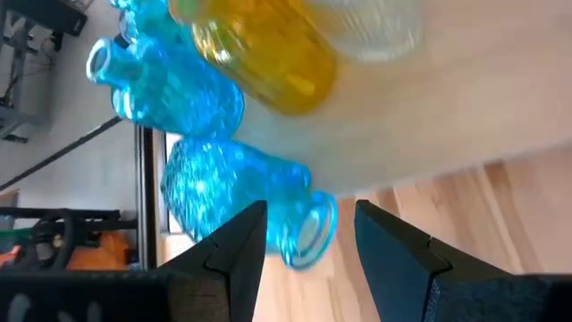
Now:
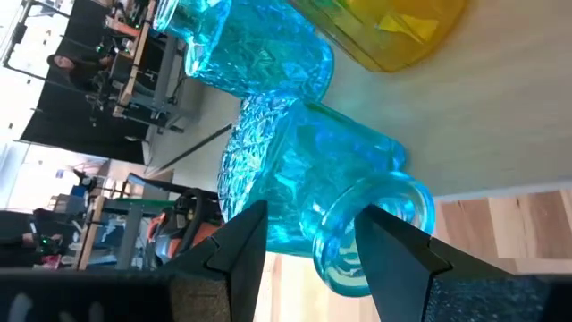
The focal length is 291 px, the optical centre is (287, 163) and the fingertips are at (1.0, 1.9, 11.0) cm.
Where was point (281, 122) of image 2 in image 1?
[233, 165]
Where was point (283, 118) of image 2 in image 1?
[233, 163]
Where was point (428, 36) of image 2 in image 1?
[311, 93]
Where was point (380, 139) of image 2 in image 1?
[293, 168]
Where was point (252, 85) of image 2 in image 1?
[185, 128]
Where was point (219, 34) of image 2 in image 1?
[158, 90]
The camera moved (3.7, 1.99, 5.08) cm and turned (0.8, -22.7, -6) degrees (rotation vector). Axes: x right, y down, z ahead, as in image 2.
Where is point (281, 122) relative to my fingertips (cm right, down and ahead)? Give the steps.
Same point in image 1: (233, 165)
Lens distortion: small
Corrected for the turn = (233, 165) rotated by (-0.8, 22.7, 6) degrees = (350, 170)
Disparity in x = 350 - 281 = 69 px
Pixels from centre = 350 - 287 = 63 px
Depth = (focal length * move right - pixels from centre * move ahead) / disparity = (291 * 3.7 - 63 * 5.08) / 69 = (1076.7 - 320.04) / 69 = 756.66 / 69 = 11.0 cm
Right of the camera = (x - centre x) * depth / focal length = (281 - 287) * 11.0 / 291 = -0.2 cm
Down from the camera = (y - centre y) * depth / focal length = (122 - 163) * 11.0 / 291 = -1.5 cm
Offset = (right, down, depth) - fingertips = (-0.2, -1.5, 11.0) - (1.0, 1.9, 11.0) = (-1.2, -3.4, 0.0) cm
Would the fingertips close on that exact spot? no
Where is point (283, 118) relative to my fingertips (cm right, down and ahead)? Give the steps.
Same point in image 1: (233, 163)
Lens distortion: small
Corrected for the turn = (233, 163) rotated by (-0.8, 22.7, 6) degrees = (350, 168)
Disparity in x = 350 - 283 = 67 px
Pixels from centre = 350 - 287 = 63 px
Depth = (focal length * move right - pixels from centre * move ahead) / disparity = (291 * 3.7 - 63 * 5.08) / 67 = (1076.7 - 320.04) / 67 = 756.66 / 67 = 11.3 cm
Right of the camera = (x - centre x) * depth / focal length = (283 - 287) * 11.3 / 291 = -0.2 cm
Down from the camera = (y - centre y) * depth / focal length = (118 - 163) * 11.3 / 291 = -1.7 cm
Offset = (right, down, depth) - fingertips = (-0.2, -1.7, 11.3) - (1.0, 1.9, 11.0) = (-1.2, -3.6, 0.3) cm
Would the fingertips close on that exact spot? no
